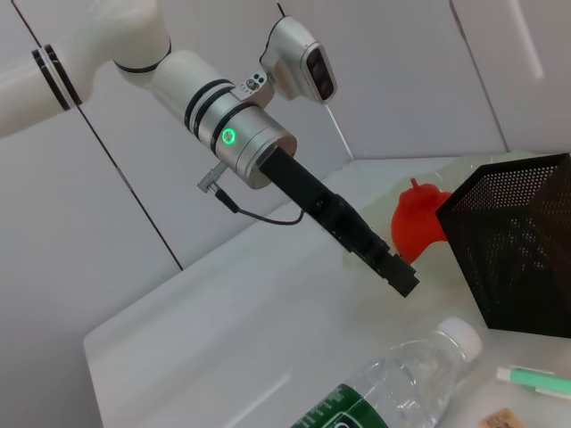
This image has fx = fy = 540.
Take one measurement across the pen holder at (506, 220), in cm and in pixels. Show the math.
Physical size ~ 13.0 cm
Edges: (503, 163), (503, 329)
Size in pixels = 329 - 163 = 166 px
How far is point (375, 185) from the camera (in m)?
0.888
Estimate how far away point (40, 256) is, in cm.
88.1
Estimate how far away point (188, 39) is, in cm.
94.8
